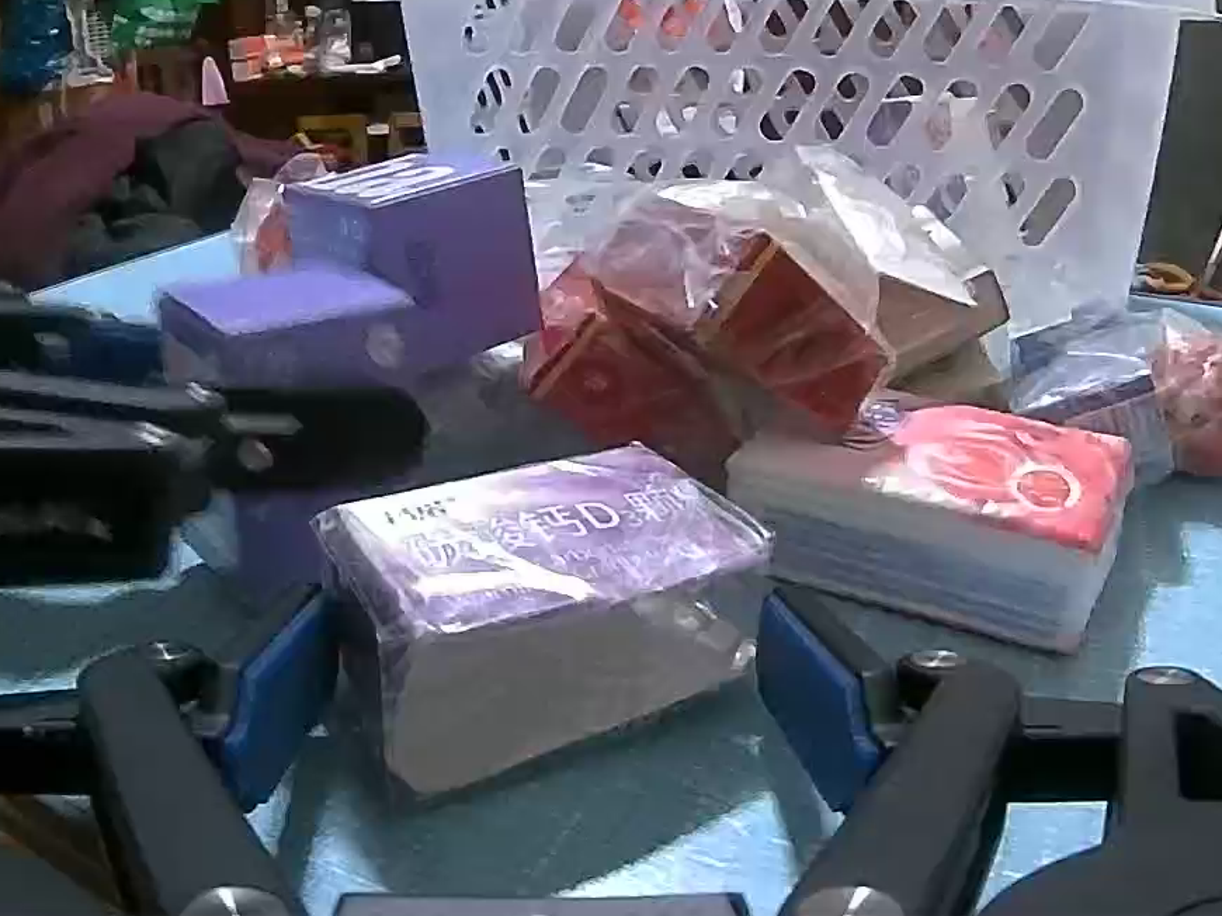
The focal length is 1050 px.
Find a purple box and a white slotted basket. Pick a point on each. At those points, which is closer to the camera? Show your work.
Purple box: at (308, 323), depth ≈ 18.7 cm
White slotted basket: at (1002, 82), depth ≈ 27.4 cm
Depths: 18.7 < 27.4
Closer: purple box
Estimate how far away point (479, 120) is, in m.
0.341
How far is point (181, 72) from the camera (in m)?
3.053
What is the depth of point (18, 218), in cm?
115.7
